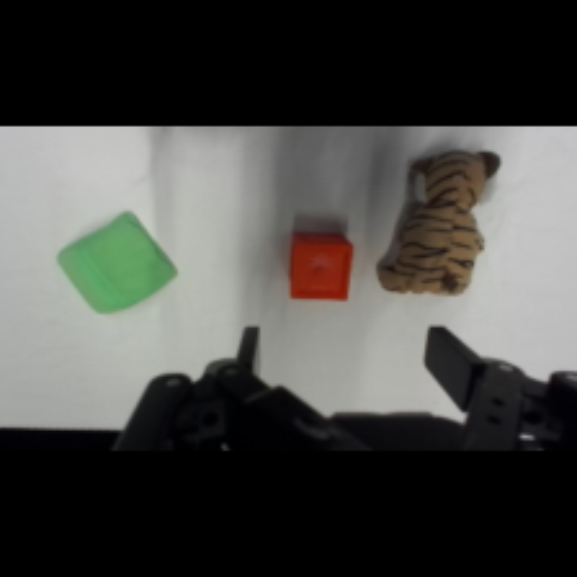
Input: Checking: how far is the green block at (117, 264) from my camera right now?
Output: about 31.3 cm
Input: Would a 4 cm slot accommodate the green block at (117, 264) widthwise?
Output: no
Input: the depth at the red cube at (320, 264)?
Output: about 29.2 cm
